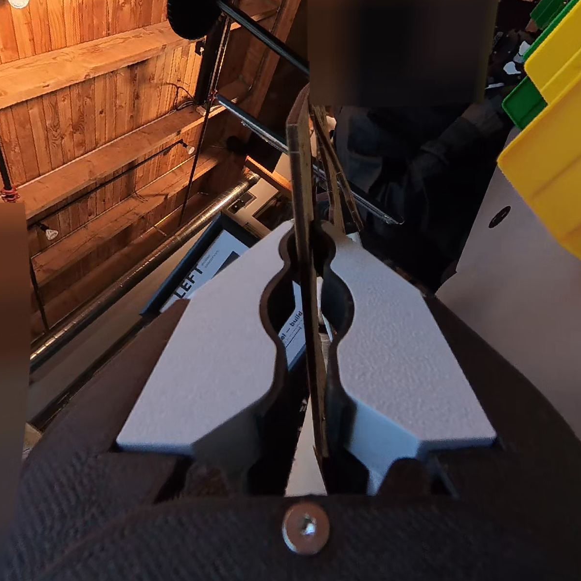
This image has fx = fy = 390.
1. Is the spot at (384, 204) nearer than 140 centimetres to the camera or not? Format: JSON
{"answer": true}
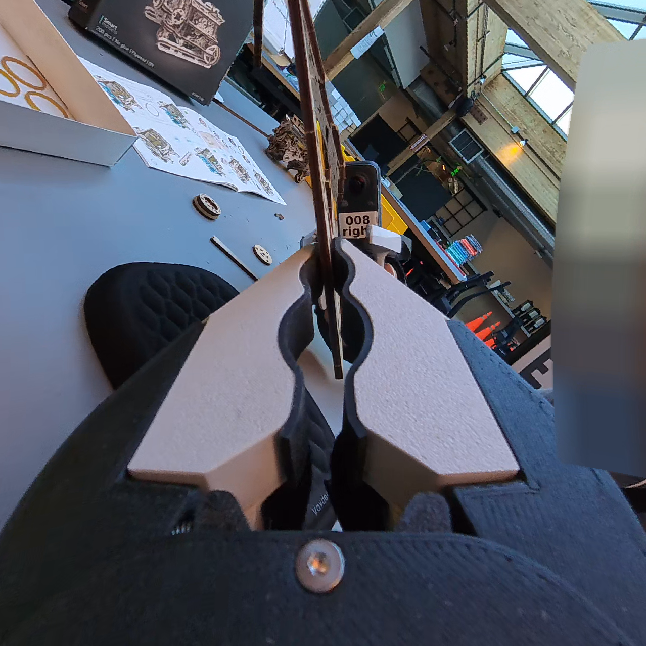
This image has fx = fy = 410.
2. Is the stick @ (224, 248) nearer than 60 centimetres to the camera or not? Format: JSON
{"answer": true}
